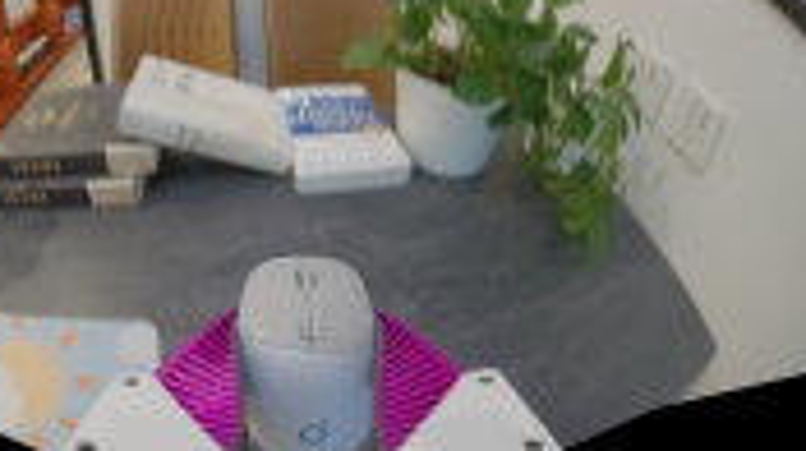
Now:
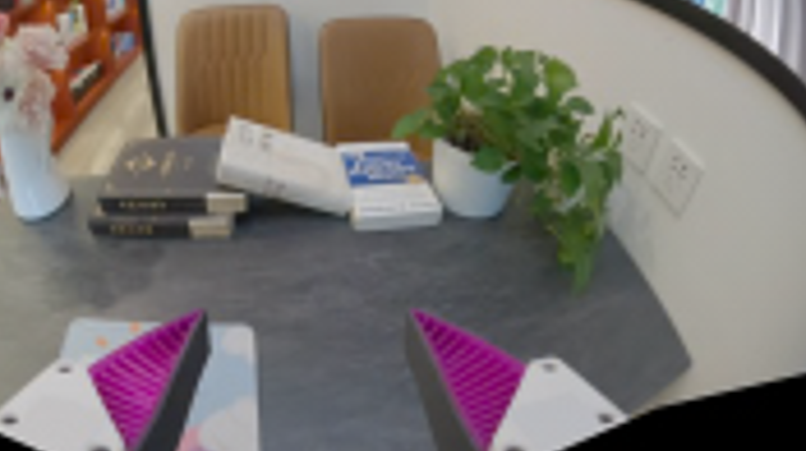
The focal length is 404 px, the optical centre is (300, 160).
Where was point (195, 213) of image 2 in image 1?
[95, 174]
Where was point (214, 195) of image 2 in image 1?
[114, 149]
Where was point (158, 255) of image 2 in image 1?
[53, 228]
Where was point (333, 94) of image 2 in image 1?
[281, 46]
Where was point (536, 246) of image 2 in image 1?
[531, 210]
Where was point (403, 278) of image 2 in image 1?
[362, 254]
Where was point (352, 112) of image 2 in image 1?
[302, 67]
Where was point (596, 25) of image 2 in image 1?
out of view
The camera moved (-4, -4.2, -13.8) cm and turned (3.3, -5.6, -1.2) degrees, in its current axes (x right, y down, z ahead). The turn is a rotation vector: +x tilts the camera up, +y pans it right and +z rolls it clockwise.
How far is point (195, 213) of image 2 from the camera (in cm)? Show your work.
Same point in image 1: (95, 174)
Lens distortion: too large to triangulate
Depth ~ 59.0 cm
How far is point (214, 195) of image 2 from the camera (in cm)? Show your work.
Same point in image 1: (114, 149)
Lens distortion: too large to triangulate
Depth ~ 58.2 cm
